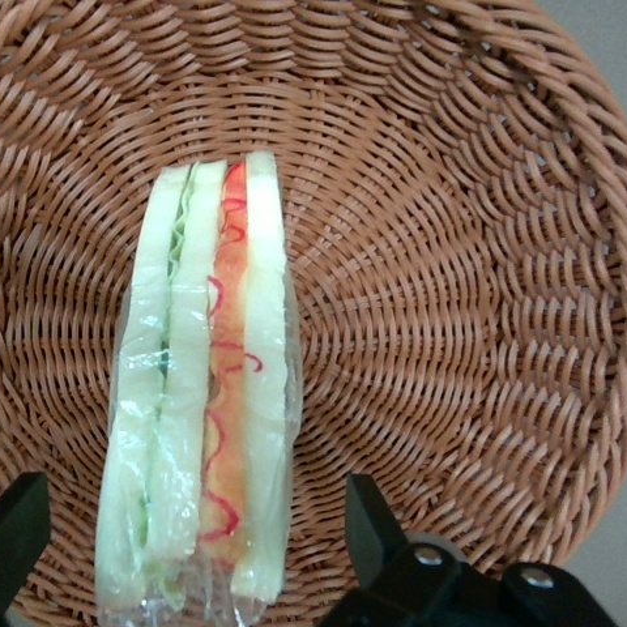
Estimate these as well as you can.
Prompt: Is the reddish-brown wicker basket at 444,261 closest to the left or right edge of the photo?
Response: right

Prompt: As a diptych made by cutting this image in two, which panel shows the part of the reddish-brown wicker basket at 444,261, right or left?
Response: right

